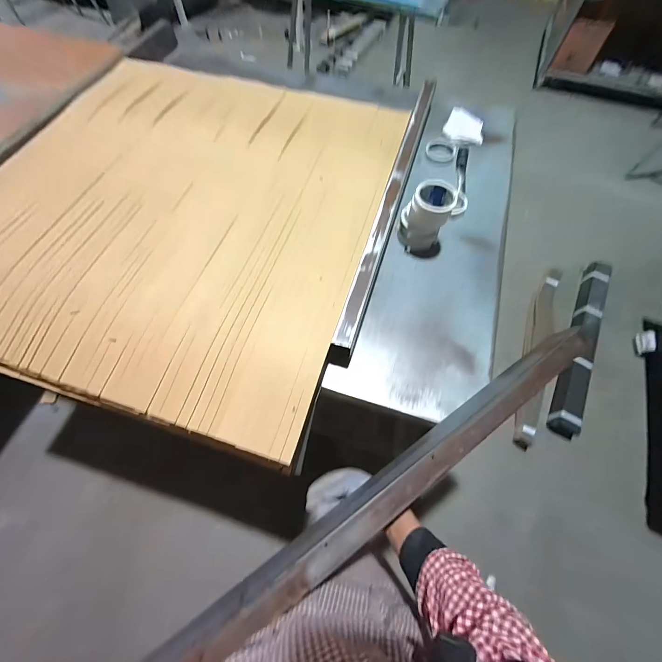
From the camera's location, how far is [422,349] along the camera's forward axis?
2.213 feet

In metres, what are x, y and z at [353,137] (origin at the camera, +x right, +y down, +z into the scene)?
(0.060, -0.524, 0.850)

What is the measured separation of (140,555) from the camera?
143.4 cm

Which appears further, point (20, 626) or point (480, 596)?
point (20, 626)

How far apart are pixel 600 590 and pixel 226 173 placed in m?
1.840

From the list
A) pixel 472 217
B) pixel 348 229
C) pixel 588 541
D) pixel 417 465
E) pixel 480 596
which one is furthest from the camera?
pixel 588 541

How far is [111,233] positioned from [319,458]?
106.8cm

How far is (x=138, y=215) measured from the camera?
2.529 ft

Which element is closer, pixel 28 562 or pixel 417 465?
pixel 417 465

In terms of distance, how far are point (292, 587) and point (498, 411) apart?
0.380 metres

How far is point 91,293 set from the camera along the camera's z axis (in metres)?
0.667

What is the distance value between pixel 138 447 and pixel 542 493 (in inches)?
70.38

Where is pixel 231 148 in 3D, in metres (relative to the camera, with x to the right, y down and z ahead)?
(-0.277, -0.508, 0.873)

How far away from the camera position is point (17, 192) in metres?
0.840

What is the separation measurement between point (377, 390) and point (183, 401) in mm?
377

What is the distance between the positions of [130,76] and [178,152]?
1.437 feet

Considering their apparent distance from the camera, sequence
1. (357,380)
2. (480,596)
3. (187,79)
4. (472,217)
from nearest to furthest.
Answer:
(480,596)
(357,380)
(472,217)
(187,79)

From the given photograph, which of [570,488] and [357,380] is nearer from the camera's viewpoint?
[357,380]

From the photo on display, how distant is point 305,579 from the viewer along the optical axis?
390mm

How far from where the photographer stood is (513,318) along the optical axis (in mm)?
1630

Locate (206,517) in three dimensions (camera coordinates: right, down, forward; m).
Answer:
(-0.651, 0.972, 1.636)

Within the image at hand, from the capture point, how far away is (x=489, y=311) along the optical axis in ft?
2.315

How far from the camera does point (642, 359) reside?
1.410 meters
